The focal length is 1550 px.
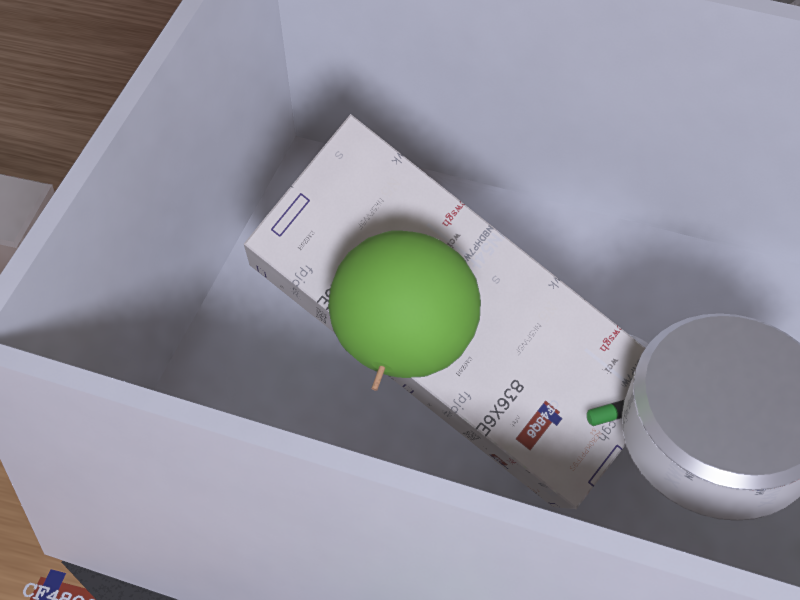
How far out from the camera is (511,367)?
2.221ft

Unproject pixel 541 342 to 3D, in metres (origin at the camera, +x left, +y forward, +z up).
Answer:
(-0.062, 0.679, -0.019)

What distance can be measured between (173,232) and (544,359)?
206 millimetres

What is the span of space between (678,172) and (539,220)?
0.282 ft

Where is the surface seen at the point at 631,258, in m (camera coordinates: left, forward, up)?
(-0.126, 0.838, 0.023)

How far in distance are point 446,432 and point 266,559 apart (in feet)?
0.49

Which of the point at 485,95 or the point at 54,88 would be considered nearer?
the point at 485,95

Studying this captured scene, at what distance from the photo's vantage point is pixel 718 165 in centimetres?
79.6

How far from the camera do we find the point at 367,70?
2.745 ft

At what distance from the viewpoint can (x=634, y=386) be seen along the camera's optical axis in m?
0.64

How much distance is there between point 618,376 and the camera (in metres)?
0.68

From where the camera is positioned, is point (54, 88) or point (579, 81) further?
point (54, 88)

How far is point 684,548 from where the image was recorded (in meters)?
0.73

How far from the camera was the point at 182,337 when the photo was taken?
816 mm

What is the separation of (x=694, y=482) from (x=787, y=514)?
0.14m

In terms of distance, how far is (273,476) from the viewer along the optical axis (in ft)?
1.95

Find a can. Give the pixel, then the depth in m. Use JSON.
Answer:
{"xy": [718, 416], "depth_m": 0.627}

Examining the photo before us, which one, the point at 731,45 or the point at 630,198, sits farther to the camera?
the point at 630,198
